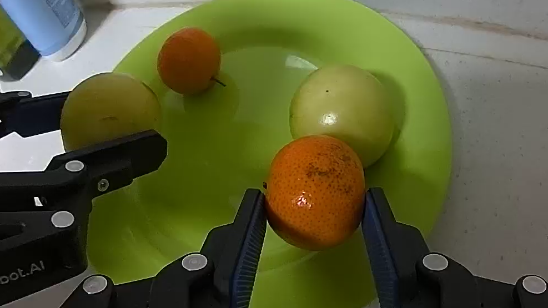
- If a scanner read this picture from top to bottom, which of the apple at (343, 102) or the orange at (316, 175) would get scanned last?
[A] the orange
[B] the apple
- A
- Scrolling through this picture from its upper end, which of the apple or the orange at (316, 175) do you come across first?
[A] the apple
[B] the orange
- A
